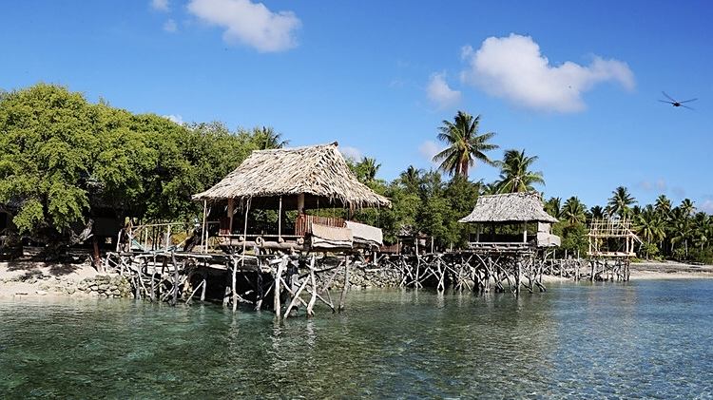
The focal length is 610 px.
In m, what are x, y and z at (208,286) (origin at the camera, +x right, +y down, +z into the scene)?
(-7.22, 4.22, 29.86)

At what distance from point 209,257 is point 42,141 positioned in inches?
365

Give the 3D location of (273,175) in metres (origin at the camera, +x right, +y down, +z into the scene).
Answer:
(-3.31, -0.98, 24.33)

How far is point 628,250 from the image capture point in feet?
229

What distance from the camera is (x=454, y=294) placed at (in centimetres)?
3616

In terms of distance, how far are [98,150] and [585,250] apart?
53876 millimetres

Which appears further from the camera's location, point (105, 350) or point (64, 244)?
point (64, 244)

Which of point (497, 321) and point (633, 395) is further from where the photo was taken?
point (497, 321)

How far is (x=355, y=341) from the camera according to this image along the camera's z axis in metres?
18.2

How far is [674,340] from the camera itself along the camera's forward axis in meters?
21.0

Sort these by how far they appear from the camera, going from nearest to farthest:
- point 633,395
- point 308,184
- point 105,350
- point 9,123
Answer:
point 633,395
point 105,350
point 308,184
point 9,123

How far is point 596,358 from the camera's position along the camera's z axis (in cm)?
1719

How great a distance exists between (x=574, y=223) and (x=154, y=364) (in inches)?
2456

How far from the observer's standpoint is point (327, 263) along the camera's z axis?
99.1 ft

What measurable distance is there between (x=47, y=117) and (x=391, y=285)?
23.0 metres

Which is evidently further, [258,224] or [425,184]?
[425,184]

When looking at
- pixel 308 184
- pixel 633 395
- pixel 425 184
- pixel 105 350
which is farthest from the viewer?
pixel 425 184

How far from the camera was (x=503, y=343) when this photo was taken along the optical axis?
62.5 feet

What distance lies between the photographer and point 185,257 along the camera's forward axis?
27047 mm

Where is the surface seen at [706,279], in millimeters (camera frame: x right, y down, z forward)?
(39527, 9010, 69000)

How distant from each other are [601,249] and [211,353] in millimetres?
65658

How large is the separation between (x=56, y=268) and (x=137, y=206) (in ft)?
18.4

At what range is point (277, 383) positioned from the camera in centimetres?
1309
